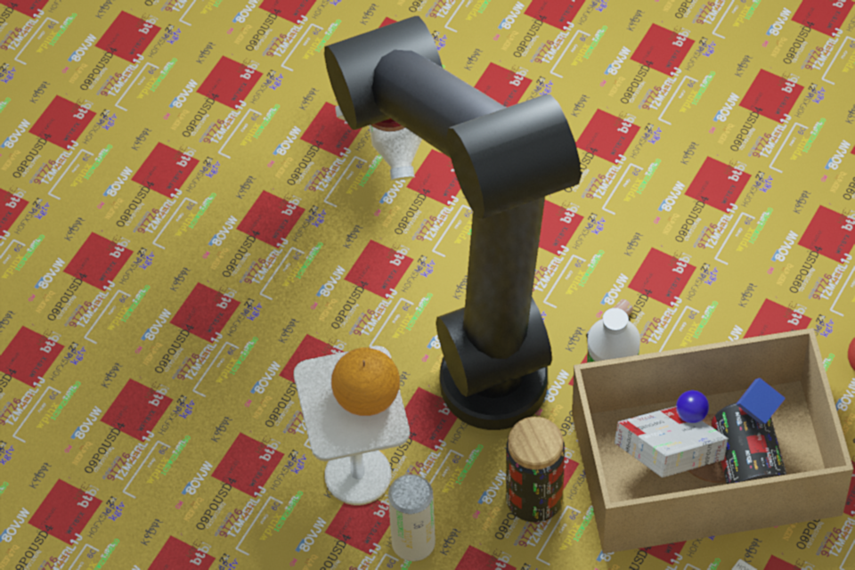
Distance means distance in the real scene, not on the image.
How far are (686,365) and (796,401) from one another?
0.167 metres

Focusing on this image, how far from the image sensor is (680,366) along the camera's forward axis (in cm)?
336.2

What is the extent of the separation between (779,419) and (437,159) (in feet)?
1.934

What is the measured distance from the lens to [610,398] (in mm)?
3401

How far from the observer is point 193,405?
3448 millimetres

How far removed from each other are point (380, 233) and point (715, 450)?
561 mm

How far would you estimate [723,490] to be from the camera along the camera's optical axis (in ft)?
10.608

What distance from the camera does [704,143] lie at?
3645 mm

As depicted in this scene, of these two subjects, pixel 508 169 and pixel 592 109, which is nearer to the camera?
pixel 508 169

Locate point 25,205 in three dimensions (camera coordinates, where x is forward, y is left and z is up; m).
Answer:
(3.617, 0.535, 0.106)

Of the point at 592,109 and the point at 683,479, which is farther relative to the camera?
the point at 592,109

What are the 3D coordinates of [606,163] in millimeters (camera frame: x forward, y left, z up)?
(3632, -240, 162)

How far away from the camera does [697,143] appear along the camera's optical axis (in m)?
3.645

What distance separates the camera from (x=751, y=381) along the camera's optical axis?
134.80 inches

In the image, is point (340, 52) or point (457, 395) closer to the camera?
point (340, 52)

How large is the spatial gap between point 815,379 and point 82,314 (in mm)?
944

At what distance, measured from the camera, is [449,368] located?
3.394 metres
